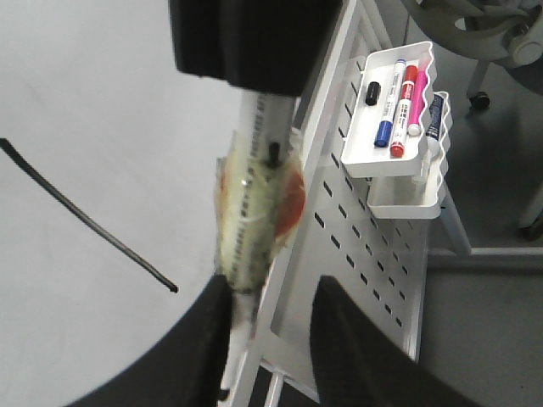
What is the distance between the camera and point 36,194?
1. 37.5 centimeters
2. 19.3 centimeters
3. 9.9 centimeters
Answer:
2
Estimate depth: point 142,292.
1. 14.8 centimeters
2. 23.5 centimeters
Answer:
2
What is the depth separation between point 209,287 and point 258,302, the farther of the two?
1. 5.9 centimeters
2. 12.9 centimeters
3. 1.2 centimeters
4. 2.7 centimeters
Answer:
4
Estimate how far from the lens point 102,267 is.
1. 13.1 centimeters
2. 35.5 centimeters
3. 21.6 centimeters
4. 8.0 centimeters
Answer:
3
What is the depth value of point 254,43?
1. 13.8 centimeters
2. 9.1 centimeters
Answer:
2
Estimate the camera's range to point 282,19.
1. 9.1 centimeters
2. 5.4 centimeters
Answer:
1
